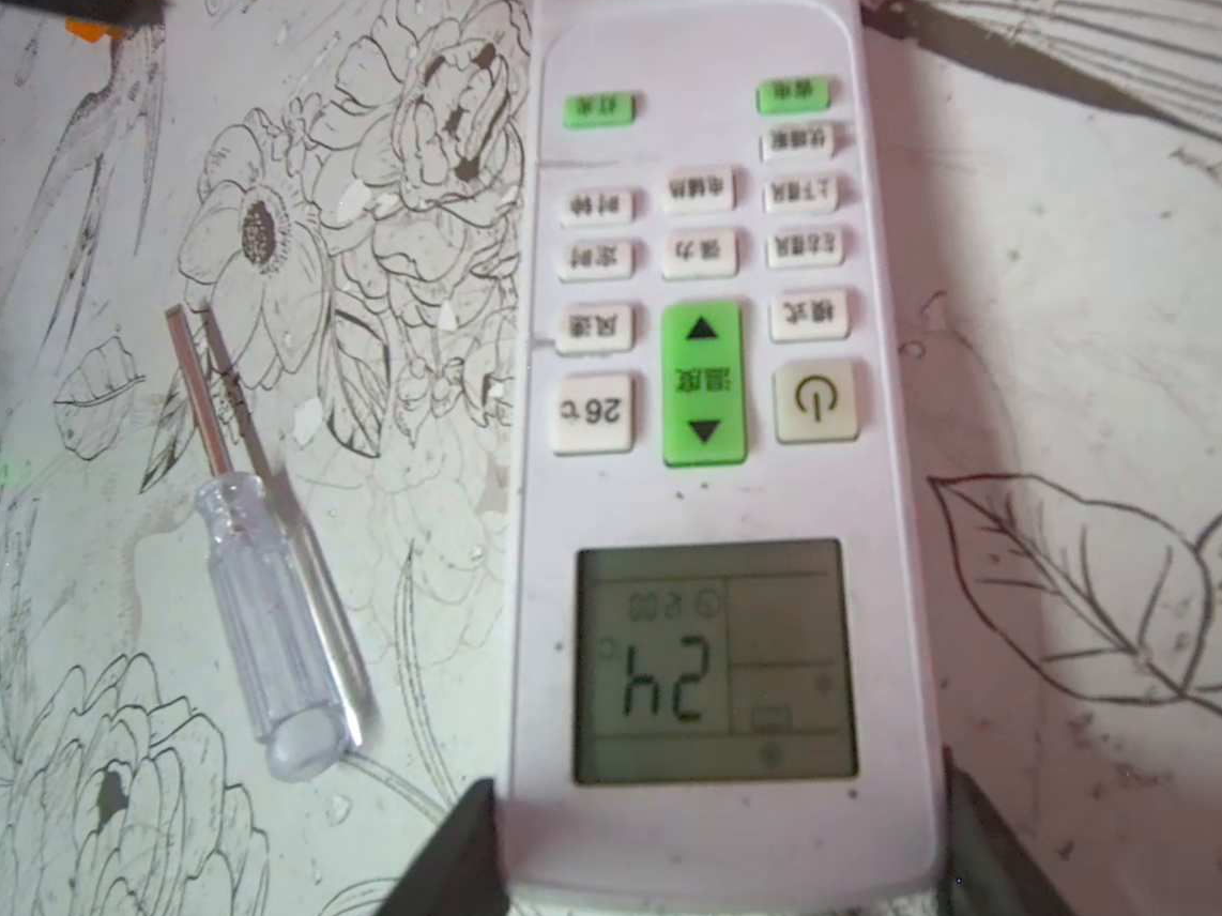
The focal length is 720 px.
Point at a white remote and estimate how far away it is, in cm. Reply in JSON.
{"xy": [722, 769], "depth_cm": 8.7}
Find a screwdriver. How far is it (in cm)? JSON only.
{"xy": [258, 582], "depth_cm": 17.2}
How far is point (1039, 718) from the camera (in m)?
0.101
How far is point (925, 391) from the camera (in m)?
0.117
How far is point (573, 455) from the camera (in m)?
0.099
